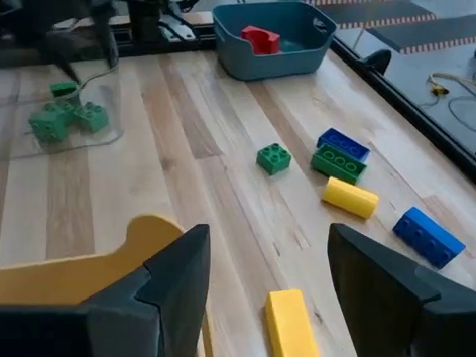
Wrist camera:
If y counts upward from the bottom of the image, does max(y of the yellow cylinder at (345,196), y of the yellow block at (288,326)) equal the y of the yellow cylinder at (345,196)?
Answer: yes
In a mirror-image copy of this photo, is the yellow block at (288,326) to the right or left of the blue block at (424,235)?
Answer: right
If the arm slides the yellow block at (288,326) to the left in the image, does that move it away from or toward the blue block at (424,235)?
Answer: away from
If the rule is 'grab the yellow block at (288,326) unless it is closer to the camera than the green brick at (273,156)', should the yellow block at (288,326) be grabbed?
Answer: no
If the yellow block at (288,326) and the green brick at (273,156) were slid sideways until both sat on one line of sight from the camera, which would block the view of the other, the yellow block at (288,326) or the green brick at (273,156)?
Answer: the yellow block
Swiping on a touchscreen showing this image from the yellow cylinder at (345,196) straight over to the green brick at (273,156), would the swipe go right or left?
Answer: left
